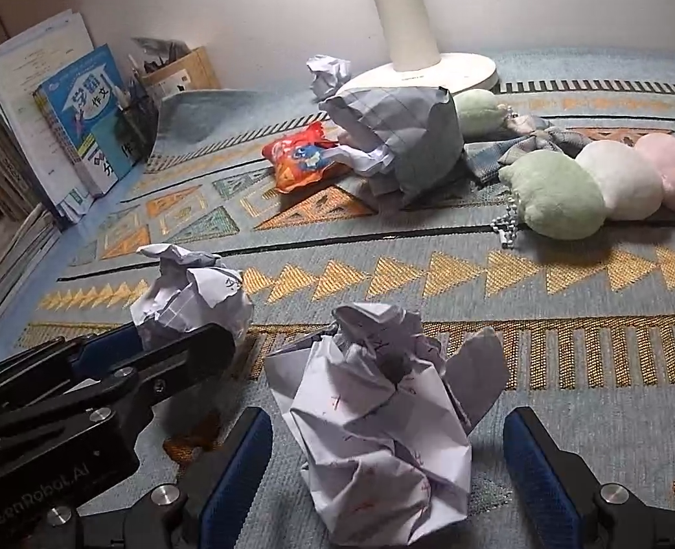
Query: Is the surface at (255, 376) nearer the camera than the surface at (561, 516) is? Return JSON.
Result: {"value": false}
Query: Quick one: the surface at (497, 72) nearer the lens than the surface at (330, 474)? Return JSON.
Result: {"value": false}
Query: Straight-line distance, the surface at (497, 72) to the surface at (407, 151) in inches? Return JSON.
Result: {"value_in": 9.1}
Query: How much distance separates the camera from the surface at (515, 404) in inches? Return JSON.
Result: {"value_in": 4.5}
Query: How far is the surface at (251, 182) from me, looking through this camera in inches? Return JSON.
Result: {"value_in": 12.3}
